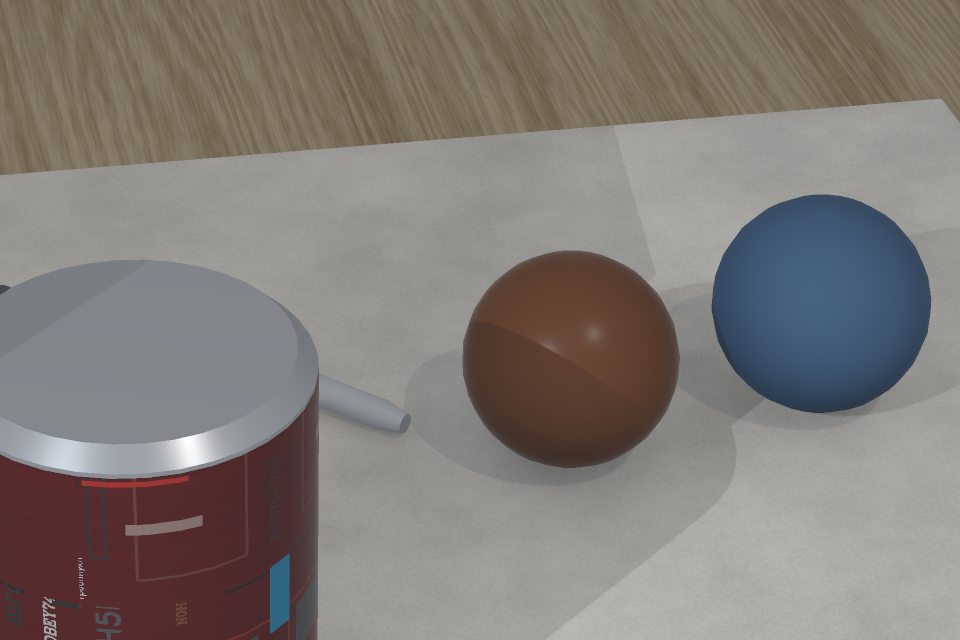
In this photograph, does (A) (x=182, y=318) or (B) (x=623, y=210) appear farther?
(B) (x=623, y=210)

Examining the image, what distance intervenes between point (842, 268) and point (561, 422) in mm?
82

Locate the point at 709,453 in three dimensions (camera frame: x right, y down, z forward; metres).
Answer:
(0.058, 0.034, 0.744)

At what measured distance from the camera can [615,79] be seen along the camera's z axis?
2601 millimetres

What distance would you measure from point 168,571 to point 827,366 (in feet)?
0.74

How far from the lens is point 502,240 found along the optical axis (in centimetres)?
82.9

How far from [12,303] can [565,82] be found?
6.639 feet

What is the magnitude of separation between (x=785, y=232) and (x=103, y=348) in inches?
8.69

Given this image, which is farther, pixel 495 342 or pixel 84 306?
pixel 495 342

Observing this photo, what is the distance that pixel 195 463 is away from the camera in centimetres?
55.0

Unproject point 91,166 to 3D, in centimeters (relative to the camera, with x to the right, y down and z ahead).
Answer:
(-32.1, -12.7, 243.9)

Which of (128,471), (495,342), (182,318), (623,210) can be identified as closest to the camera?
(128,471)

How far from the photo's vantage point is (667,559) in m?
0.71

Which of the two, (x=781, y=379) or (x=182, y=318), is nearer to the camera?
(x=182, y=318)

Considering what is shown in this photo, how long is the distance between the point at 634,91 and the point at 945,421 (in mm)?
1838

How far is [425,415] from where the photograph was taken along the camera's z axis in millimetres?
754

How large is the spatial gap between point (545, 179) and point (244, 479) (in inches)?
12.43

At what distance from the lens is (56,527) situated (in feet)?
1.82

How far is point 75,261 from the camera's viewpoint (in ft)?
2.66

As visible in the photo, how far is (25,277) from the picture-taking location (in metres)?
0.80

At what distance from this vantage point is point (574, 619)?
2.248 ft

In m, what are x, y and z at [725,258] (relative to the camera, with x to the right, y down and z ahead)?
(0.062, -0.016, 0.748)

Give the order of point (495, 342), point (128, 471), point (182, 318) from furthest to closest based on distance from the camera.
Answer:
1. point (495, 342)
2. point (182, 318)
3. point (128, 471)
